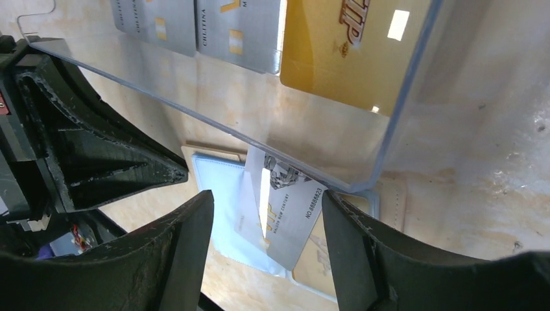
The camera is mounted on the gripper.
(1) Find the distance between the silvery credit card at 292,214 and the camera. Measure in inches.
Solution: ~7.2 in
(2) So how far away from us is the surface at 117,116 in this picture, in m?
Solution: ~0.197 m
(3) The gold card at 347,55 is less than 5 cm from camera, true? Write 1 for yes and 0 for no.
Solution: 0
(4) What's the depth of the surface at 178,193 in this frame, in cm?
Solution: ~26.3 cm
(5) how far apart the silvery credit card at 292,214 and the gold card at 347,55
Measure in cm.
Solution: ~11.0 cm
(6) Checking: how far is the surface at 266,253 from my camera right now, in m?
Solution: ~0.216 m
